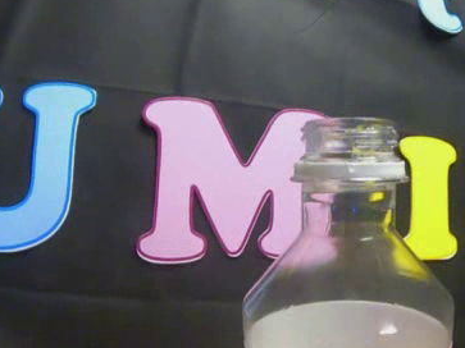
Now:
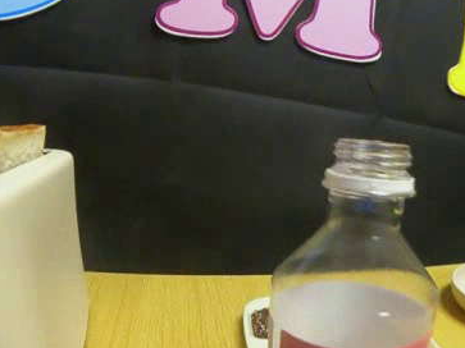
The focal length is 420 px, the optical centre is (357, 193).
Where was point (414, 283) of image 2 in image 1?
moved
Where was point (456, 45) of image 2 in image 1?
[405, 213]
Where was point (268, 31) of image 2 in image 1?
[234, 248]
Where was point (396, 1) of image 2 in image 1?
hidden
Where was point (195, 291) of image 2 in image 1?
out of view
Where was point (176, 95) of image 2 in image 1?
[167, 312]
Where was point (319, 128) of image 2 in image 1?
hidden
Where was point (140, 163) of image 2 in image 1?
out of view
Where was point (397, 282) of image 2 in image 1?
moved
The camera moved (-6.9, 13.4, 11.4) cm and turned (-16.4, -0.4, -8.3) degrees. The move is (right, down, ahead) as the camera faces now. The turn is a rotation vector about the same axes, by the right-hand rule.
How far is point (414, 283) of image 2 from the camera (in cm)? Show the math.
Same point in image 1: it moved, so can't triangulate
Depth ≈ 13.7 cm
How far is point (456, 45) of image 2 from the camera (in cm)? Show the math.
Same point in image 1: (405, 213)
Lens distortion: too large to triangulate
Depth ≈ 70.7 cm
